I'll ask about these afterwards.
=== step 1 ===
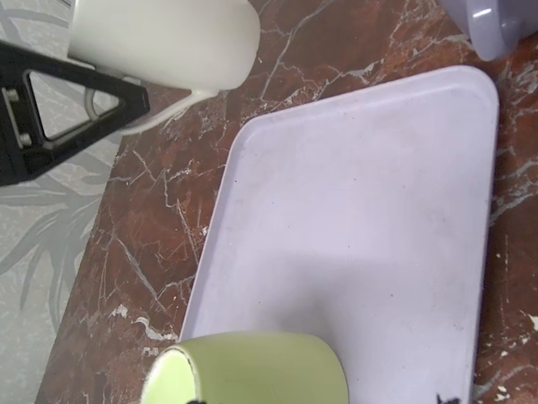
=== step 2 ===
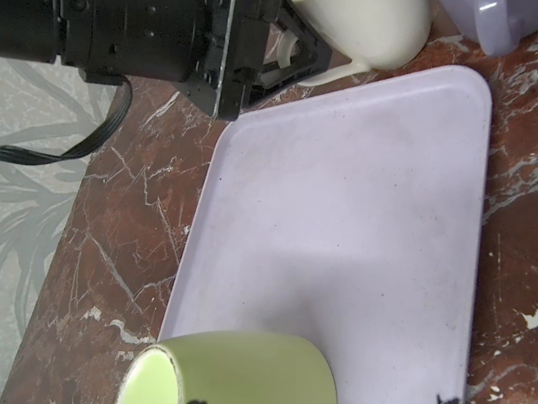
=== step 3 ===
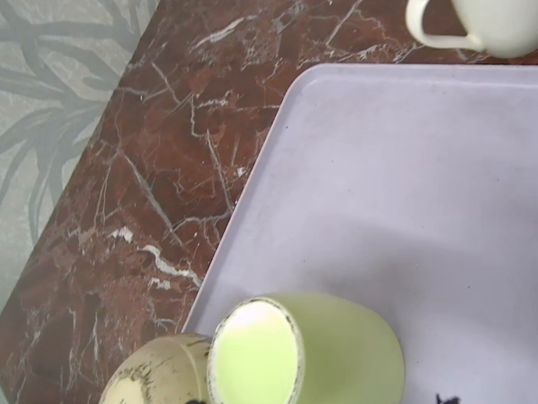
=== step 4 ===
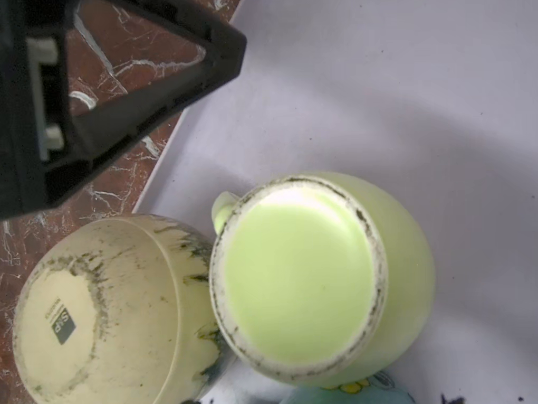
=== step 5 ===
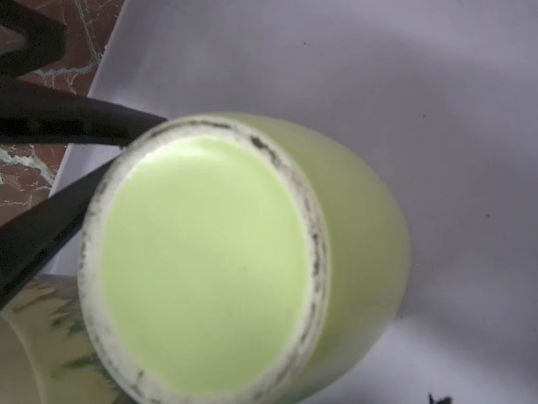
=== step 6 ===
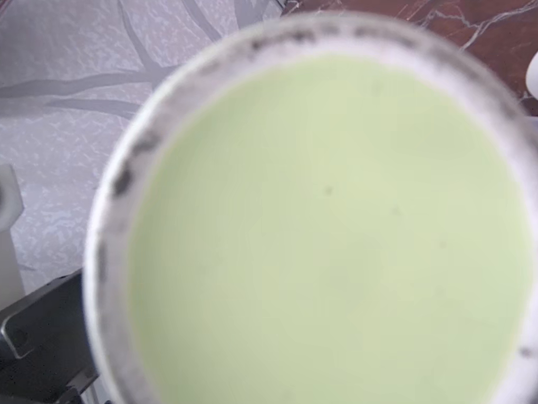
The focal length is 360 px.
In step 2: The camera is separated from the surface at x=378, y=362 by 0.206 m.
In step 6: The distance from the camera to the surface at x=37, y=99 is 0.627 m.
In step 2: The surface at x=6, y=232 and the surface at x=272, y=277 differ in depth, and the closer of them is the surface at x=272, y=277.
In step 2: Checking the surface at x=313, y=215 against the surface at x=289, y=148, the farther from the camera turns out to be the surface at x=289, y=148.
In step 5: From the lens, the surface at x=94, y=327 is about 0.082 m away.
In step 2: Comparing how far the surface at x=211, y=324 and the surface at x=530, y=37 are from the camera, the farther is the surface at x=211, y=324.
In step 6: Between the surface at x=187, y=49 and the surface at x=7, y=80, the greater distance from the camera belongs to the surface at x=187, y=49.
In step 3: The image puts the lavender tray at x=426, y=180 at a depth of 0.252 m.
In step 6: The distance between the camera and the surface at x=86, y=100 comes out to 0.660 m.
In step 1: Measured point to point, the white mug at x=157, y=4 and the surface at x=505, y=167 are 0.212 m apart.
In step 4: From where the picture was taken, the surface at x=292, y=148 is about 0.229 m away.
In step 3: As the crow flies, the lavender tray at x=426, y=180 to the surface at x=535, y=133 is 0.075 m.
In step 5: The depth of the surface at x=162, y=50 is 0.215 m.
